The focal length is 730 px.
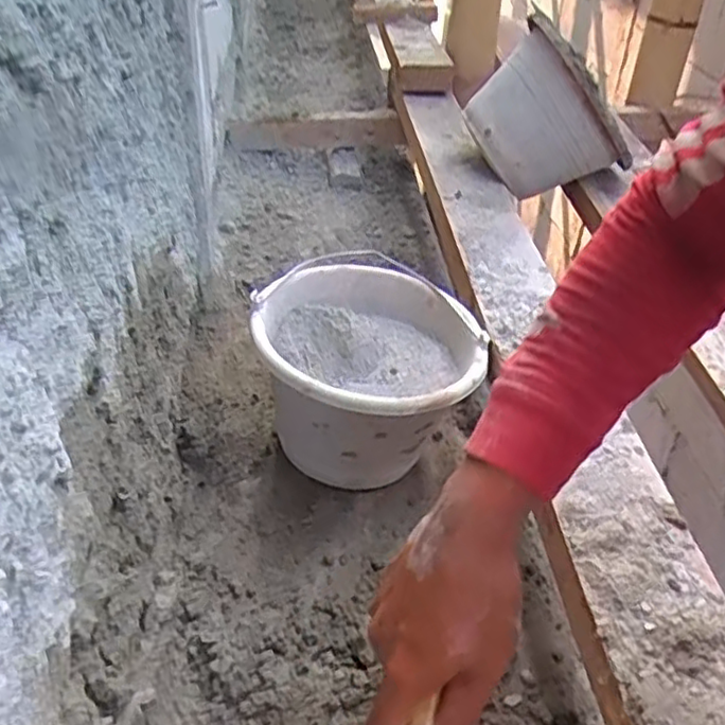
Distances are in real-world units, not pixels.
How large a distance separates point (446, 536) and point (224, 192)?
34.44 inches

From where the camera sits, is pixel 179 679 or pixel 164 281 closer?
pixel 179 679

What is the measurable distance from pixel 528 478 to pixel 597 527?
0.17 m

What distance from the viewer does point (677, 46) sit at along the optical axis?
131.0 centimetres

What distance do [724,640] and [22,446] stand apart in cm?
43.6

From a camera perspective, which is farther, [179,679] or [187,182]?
[187,182]

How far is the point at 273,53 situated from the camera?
5.936 ft

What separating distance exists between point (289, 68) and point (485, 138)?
105.3 cm

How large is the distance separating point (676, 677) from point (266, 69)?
1.60 m

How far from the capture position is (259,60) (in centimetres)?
168.6

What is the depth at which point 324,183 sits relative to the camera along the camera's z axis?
1.34 meters

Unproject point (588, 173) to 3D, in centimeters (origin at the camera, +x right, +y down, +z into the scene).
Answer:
(31.5, -26.4, 101.6)

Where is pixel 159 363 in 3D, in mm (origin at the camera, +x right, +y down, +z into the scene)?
(-174, 0, 625)

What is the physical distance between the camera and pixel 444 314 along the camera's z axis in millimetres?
802

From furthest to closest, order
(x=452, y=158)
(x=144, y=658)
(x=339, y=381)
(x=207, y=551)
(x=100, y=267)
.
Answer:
1. (x=452, y=158)
2. (x=339, y=381)
3. (x=207, y=551)
4. (x=144, y=658)
5. (x=100, y=267)

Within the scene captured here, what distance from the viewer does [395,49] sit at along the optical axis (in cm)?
131.2

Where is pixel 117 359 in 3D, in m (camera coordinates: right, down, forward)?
(-0.170, -0.002, 0.506)

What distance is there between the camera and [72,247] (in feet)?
1.38

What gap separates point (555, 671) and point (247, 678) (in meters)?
0.27

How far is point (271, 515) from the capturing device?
0.72 meters

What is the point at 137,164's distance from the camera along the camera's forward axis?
0.58 meters

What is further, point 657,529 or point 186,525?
point 186,525

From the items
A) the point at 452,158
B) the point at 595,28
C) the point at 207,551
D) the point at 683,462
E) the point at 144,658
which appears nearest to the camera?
the point at 144,658
